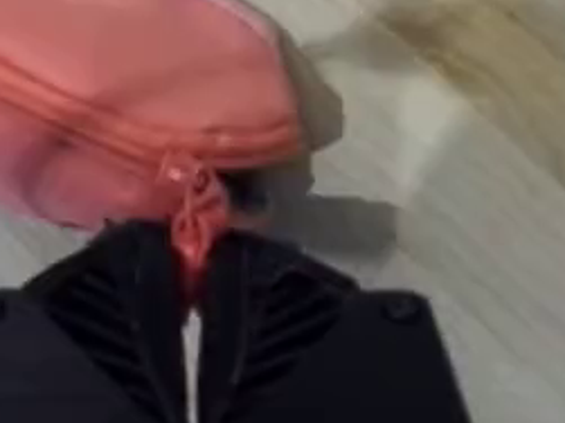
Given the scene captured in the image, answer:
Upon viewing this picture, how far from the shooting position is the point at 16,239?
0.280 m

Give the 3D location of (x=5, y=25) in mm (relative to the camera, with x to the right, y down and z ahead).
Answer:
(-71, -48, 205)

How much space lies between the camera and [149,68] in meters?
0.213

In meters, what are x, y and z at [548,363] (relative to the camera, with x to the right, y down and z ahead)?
(0.079, 0.046, 0.262)

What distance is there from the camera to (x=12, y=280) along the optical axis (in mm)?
284

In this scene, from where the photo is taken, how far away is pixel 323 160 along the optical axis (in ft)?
0.851

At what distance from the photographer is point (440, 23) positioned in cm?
24.7

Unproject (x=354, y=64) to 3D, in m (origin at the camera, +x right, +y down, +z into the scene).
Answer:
(0.021, -0.045, 0.252)

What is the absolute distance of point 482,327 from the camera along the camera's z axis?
10.32 inches

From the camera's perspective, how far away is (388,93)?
253 mm

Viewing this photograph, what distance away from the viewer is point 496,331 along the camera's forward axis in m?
0.262

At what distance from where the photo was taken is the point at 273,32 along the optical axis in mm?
236
